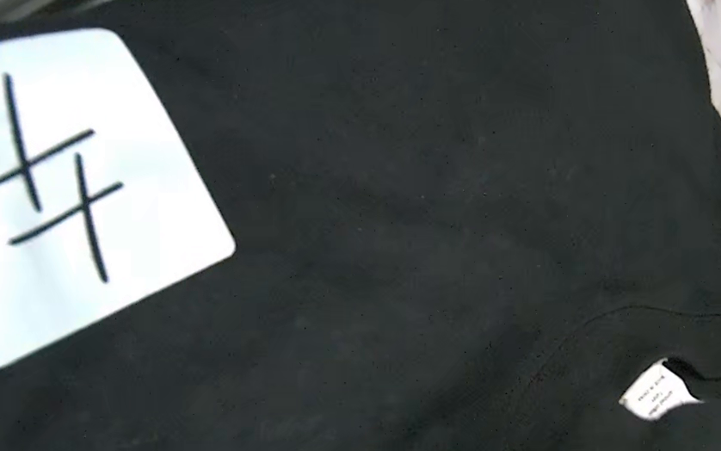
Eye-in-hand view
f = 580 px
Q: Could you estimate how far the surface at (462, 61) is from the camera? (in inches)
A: About 7.7 in from the camera.
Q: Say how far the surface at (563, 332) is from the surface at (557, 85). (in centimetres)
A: Around 8.4 cm, point to point.
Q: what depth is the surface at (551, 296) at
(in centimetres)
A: 17.8 cm, roughly.
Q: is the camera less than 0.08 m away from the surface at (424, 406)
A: no
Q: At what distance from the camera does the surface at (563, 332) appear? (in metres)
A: 0.174 m.
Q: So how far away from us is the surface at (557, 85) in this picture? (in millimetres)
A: 205 mm from the camera.
